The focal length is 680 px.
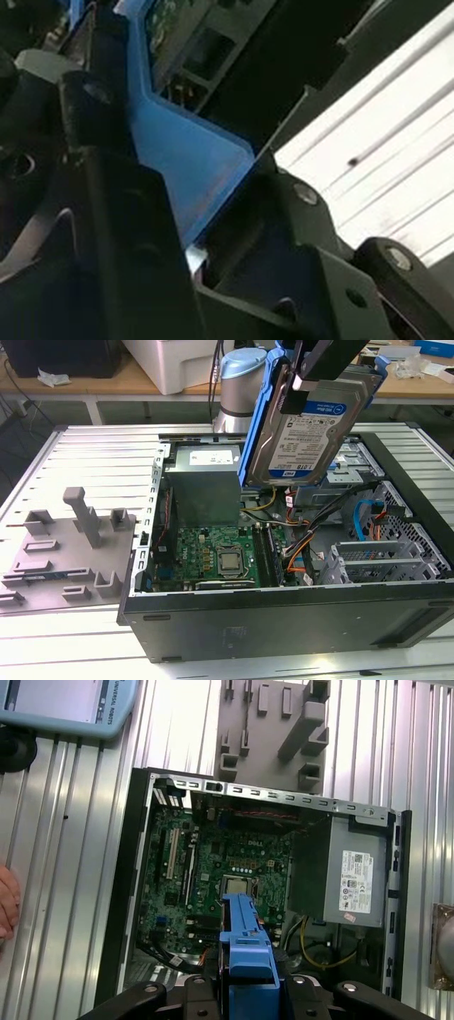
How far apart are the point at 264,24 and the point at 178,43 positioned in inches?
0.69

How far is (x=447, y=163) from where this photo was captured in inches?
23.64

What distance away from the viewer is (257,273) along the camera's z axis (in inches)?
4.91

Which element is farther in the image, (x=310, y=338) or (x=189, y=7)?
(x=189, y=7)

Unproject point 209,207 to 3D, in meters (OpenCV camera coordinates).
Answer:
(-0.004, 0.007, 0.130)

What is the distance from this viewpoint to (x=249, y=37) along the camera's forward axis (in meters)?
0.129

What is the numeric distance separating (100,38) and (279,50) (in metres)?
0.038

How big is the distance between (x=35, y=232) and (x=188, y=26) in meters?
0.053

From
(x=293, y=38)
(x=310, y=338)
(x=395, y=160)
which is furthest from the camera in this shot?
(x=395, y=160)

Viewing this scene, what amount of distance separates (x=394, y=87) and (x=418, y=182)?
100 mm

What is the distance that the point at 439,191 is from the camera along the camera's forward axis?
61.8 cm

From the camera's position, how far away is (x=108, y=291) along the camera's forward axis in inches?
2.97

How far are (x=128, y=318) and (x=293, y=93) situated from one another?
0.070 meters

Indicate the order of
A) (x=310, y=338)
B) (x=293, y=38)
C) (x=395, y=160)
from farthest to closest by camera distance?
1. (x=395, y=160)
2. (x=293, y=38)
3. (x=310, y=338)

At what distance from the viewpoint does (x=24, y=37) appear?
0.385 m

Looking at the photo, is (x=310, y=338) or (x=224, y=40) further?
(x=224, y=40)

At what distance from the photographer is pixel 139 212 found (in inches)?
3.55

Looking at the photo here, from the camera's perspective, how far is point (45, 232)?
0.326 feet

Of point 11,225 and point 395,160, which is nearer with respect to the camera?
point 11,225

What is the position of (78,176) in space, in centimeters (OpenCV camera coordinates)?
(-2.1, 0.1, 9.4)

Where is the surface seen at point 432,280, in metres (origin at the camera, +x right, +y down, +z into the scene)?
(0.036, 0.019, 0.130)

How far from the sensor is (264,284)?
120mm

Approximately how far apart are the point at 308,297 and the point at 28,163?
49 millimetres
